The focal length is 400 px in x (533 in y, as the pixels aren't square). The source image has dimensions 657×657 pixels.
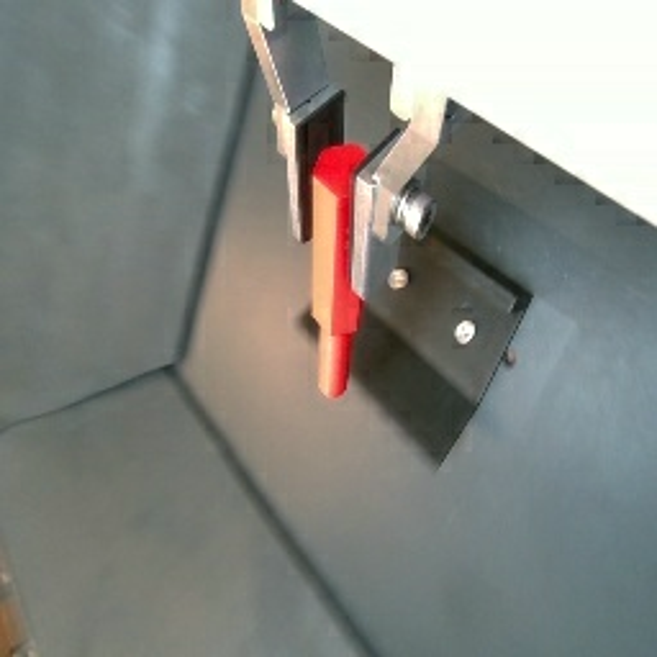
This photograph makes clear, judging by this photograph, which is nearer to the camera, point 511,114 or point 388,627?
point 511,114

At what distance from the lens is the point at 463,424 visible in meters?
0.24

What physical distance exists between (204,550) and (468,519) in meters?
0.23

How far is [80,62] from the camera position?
331mm

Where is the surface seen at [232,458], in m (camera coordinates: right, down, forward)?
(-0.086, 0.095, 0.388)

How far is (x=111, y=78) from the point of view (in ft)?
1.10

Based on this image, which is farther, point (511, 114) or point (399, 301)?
point (399, 301)

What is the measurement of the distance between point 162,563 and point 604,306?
361 millimetres

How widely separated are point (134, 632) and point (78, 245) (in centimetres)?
26.5

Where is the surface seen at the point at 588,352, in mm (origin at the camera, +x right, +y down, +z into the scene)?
(143, 10, 212)

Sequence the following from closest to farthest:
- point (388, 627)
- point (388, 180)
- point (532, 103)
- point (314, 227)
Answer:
point (532, 103), point (388, 180), point (314, 227), point (388, 627)

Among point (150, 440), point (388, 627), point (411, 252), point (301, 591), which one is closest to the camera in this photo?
point (411, 252)

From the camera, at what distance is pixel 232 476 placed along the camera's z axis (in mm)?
379

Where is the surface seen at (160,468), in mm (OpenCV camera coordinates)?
(-158, 103, 391)

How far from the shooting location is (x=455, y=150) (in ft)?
0.82

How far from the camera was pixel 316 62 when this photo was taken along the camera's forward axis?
0.406 feet

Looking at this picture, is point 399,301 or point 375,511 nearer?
point 399,301

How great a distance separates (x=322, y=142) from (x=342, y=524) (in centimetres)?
24.5

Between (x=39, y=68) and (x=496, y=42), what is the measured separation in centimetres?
39.4

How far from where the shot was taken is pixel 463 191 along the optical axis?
24.7 centimetres

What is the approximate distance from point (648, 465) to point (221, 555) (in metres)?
0.31

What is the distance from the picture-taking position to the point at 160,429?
410 mm

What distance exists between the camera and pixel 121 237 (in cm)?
37.9
